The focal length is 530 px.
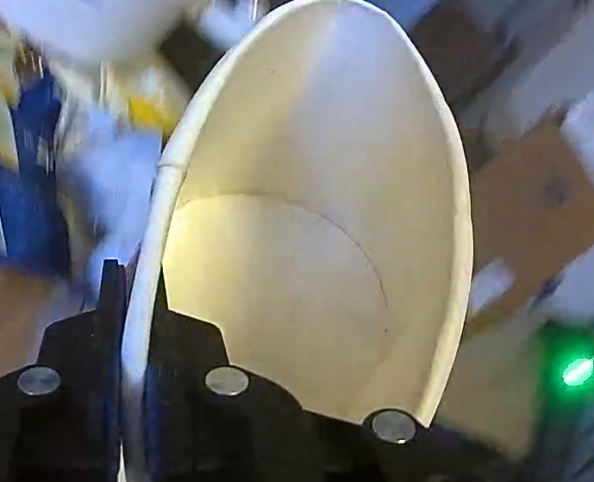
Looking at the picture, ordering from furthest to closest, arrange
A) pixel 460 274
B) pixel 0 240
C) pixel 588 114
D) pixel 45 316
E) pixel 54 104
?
pixel 588 114
pixel 54 104
pixel 45 316
pixel 0 240
pixel 460 274

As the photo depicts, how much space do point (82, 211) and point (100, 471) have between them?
25.5cm

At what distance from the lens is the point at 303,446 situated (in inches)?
2.91

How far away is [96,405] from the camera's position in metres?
0.078

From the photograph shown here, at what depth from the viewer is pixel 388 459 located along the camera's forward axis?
0.247 ft

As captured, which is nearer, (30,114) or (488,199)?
(30,114)

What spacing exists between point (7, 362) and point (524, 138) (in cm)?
123.1

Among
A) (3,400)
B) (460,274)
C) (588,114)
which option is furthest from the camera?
(588,114)

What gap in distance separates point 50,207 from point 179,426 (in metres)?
0.231

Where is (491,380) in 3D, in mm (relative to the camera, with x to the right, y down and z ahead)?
(640, 452, 1580)

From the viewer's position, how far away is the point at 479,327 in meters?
1.293

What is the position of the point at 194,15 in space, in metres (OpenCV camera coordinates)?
(-0.086, -0.201, 0.436)

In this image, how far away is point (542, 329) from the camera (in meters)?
2.434

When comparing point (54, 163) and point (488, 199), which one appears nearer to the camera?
point (54, 163)

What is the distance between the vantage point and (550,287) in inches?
96.86

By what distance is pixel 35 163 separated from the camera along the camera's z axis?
26.3 cm

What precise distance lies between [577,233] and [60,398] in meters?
1.295

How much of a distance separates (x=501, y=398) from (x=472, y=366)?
0.191m

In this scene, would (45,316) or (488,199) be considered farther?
(488,199)

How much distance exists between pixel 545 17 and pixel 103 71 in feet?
2.737

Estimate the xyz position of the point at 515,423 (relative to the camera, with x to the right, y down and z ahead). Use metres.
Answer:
(0.754, 0.607, 1.584)

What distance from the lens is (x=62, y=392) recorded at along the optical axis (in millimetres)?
78

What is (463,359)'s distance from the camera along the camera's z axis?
1477 mm
